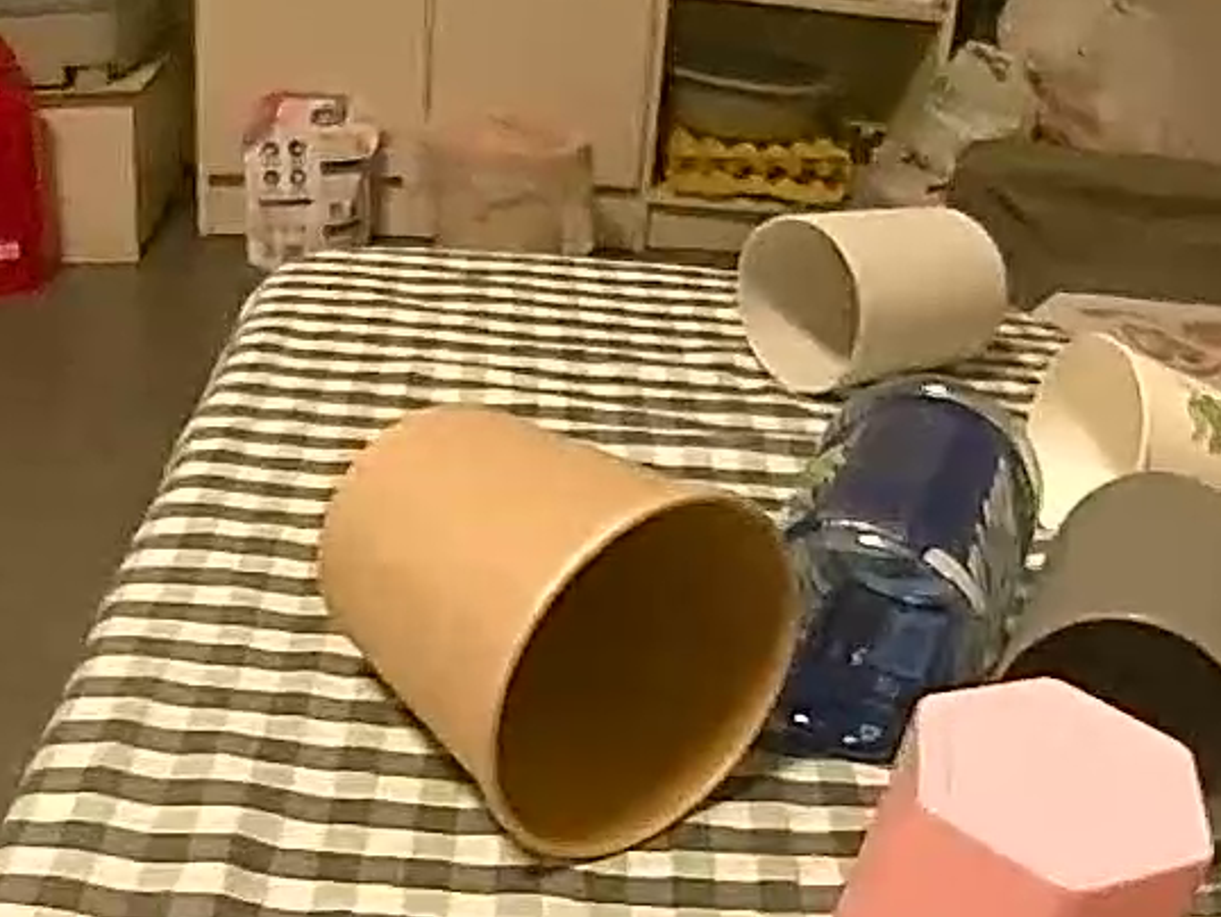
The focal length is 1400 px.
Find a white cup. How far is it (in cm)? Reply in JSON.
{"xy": [863, 293], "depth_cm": 49.7}
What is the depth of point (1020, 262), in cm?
121.1
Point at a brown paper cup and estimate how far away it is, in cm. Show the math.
Location: (586, 713)
Edges: (319, 559), (760, 721)
Size in pixels = sqrt((760 - 319)**2 + (721 - 559)**2) = 470 px
Actual size ~ 11.4 cm
Depth = focal length * actual size / size in pixels = 1400 * 11.4 / 470 = 34.0 cm
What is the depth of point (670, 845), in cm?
32.1
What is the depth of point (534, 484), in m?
0.299
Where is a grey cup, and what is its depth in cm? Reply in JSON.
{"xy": [1154, 591], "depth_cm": 29.4}
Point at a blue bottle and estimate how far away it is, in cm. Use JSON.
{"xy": [913, 509], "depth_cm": 32.6}
